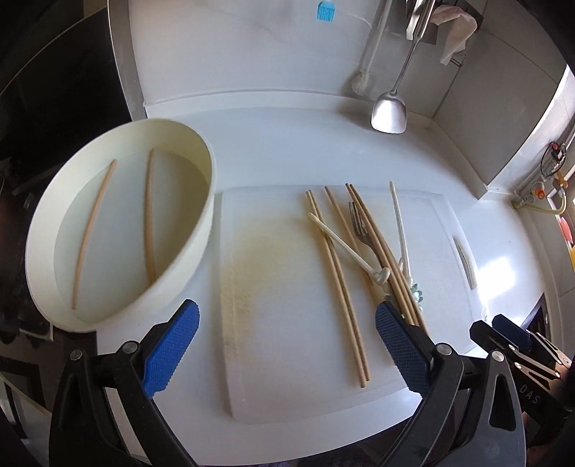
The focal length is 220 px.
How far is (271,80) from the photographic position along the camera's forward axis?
36.5 cm

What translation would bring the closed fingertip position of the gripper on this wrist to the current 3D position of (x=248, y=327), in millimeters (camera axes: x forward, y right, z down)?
(70, -37, 49)

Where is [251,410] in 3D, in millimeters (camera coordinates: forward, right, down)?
(162, -35, 161)

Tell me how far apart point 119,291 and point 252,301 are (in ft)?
0.491

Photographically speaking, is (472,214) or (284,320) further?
(472,214)

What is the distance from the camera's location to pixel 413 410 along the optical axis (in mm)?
170

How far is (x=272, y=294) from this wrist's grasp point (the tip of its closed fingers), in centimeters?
9.1

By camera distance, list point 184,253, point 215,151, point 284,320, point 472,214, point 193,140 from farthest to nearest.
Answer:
point 472,214 > point 215,151 > point 193,140 > point 284,320 > point 184,253

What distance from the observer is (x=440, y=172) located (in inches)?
15.61

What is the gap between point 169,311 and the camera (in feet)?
0.658

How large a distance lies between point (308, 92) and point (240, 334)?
1.513ft

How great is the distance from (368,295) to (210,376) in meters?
0.188

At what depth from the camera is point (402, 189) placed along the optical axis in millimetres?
336

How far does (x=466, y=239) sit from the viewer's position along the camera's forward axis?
0.982ft

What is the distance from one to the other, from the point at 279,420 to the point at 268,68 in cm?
54.4

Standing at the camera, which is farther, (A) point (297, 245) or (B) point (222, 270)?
(A) point (297, 245)

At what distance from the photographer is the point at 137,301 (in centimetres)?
13.2

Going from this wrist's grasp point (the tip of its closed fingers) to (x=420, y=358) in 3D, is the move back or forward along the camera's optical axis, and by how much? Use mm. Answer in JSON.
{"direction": "back", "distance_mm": 69}

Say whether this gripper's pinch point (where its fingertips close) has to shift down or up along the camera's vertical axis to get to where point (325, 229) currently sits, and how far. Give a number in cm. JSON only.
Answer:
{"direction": "up", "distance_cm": 4.8}

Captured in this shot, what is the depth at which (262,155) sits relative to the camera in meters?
0.325

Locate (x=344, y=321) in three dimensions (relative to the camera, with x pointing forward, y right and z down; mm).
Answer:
(212, 58, 84)

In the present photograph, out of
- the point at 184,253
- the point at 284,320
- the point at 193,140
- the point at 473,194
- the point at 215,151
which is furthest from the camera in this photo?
the point at 473,194

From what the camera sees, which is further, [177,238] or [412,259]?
[412,259]

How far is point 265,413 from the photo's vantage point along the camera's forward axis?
162 mm

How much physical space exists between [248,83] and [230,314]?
423mm

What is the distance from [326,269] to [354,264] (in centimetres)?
3.5

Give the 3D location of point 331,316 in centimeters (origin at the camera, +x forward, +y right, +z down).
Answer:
(21.4, 4.5, 7.8)
